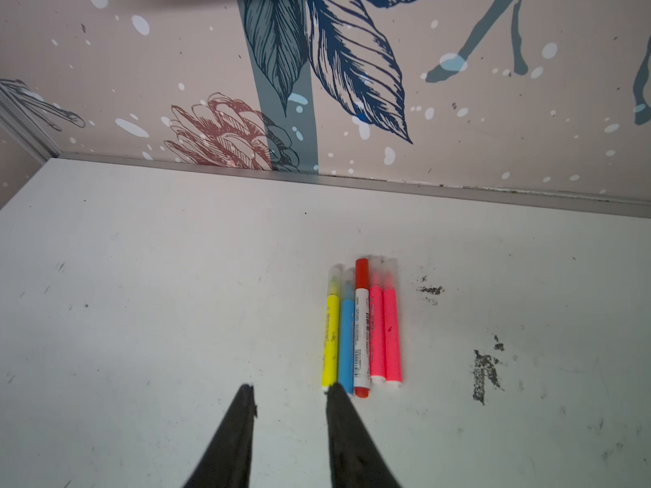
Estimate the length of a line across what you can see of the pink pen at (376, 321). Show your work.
Actual size ≈ 13.6 cm
Edges: (374, 257), (378, 381)
Size in the image = √((378 − 374)² + (381 − 257)²) = 124 px
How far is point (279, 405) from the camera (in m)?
0.287
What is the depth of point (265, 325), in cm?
33.4
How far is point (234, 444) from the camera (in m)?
0.067
